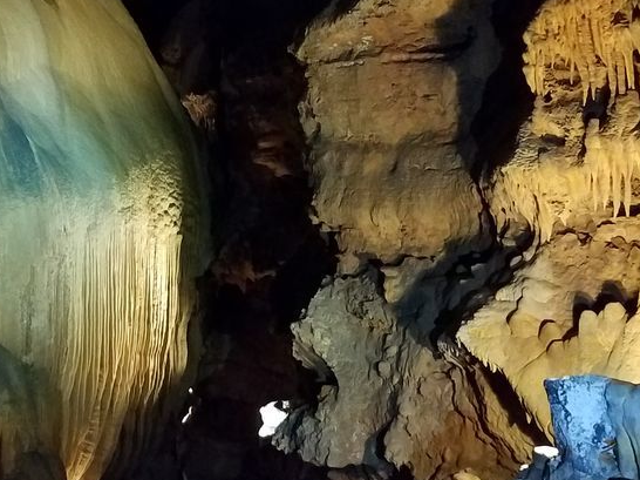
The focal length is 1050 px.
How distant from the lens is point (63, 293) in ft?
19.0

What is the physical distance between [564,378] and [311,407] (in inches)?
64.1

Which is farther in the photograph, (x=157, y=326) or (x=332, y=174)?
(x=157, y=326)

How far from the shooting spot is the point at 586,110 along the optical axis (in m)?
4.51

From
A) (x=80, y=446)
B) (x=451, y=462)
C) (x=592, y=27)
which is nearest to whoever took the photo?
(x=592, y=27)

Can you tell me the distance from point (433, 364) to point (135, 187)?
7.22 feet

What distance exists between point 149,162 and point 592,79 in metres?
2.93

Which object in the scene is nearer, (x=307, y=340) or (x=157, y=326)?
(x=307, y=340)

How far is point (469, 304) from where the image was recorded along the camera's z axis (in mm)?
4864

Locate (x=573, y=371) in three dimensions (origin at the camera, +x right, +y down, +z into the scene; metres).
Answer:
(1.03, 0.53, 4.61)

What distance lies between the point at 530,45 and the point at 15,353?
3000 millimetres

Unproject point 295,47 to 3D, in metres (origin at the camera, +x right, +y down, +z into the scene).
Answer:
(-0.12, -0.99, 5.40)

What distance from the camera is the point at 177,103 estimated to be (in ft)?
23.3

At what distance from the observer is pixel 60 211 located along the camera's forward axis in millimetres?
5712

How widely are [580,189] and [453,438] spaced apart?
139cm

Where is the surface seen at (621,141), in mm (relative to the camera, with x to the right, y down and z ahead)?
(1181, -400, 4390)

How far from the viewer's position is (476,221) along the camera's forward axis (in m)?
5.11

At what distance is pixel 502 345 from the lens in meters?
4.77

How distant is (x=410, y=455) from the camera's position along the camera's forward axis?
5213 mm

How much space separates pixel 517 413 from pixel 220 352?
90.4 inches

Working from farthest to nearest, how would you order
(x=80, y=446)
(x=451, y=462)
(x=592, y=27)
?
(x=80, y=446), (x=451, y=462), (x=592, y=27)

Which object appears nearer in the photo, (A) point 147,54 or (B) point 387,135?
(B) point 387,135

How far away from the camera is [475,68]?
510cm
